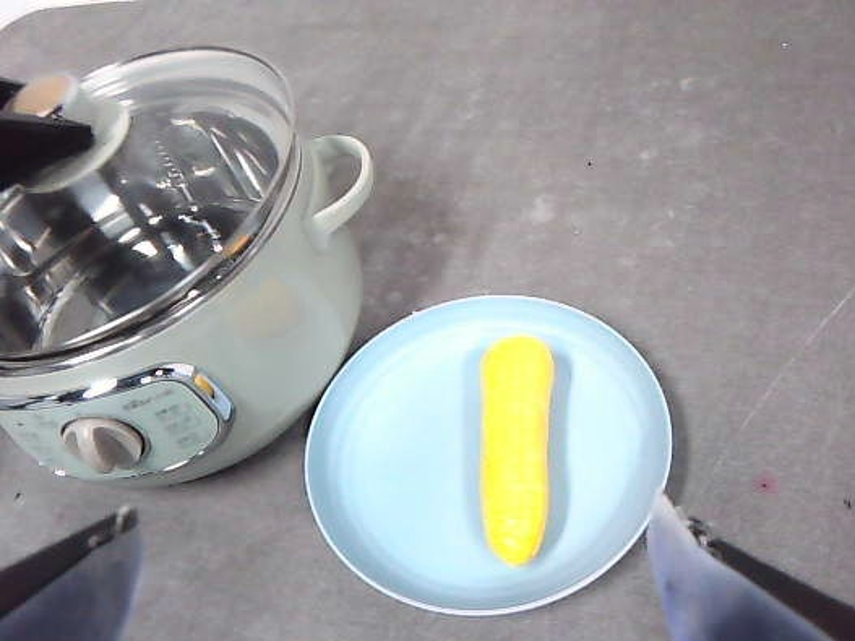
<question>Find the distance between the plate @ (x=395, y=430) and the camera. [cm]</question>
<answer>Roughly 43.9 centimeters</answer>
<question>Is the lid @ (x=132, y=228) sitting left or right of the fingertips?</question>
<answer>Left</answer>
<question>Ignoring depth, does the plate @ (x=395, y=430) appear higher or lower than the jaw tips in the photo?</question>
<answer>Higher</answer>
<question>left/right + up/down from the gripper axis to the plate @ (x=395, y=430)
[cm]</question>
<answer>Left 0.4 centimeters / down 11.1 centimeters</answer>
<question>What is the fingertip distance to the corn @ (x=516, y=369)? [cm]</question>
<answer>Roughly 28.1 centimeters</answer>
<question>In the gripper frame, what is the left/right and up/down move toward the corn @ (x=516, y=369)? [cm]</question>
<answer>Right 6.4 centimeters / down 6.5 centimeters</answer>
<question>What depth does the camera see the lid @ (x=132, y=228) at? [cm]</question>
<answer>Roughly 50.8 centimeters</answer>
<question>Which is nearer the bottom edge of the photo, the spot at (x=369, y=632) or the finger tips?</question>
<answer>The spot at (x=369, y=632)</answer>
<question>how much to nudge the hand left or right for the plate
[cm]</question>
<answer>Left 0.4 centimeters</answer>
